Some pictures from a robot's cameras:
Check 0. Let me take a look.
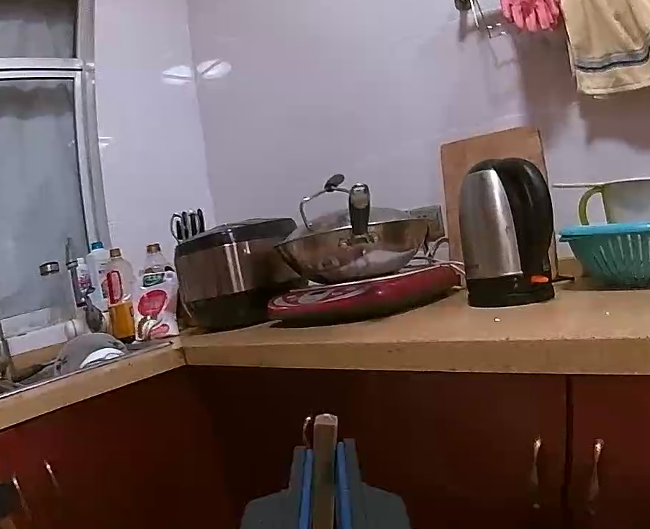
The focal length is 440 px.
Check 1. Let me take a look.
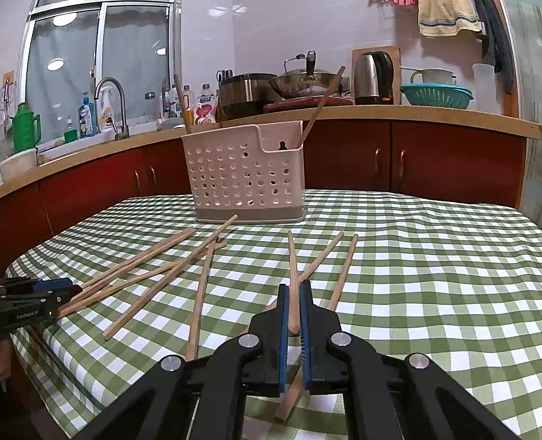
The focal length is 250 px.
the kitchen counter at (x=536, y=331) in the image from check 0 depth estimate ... 0.45 m
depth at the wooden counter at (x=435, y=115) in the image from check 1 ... 0.47 m
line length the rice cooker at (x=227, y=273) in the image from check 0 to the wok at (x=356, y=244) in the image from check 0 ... 0.33 m
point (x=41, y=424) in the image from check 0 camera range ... 0.62 m
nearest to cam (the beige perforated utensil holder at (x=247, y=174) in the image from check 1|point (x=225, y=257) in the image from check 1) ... Point (x=225, y=257) in the image from check 1
